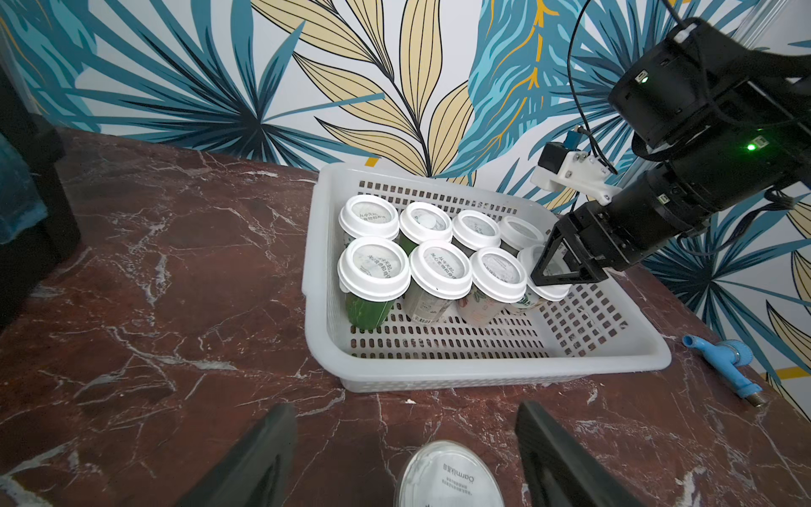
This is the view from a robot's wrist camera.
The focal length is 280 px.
Q: With respect to the gripper, is the pale perforated basket at (483,374) located on the left or on the right?
A: Right.
Q: Distance of the pale perforated basket at (483,374) from the lens (cm)?
A: 20.0 cm.
Q: Tell me the along-axis distance from the gripper's tips to the yogurt cup at (529,259). In cm, please.
A: 25.3 cm.
Q: How far left or right of the fingertips is the yogurt cup at (529,259) (cm)?
A: Right by 15.7 cm.
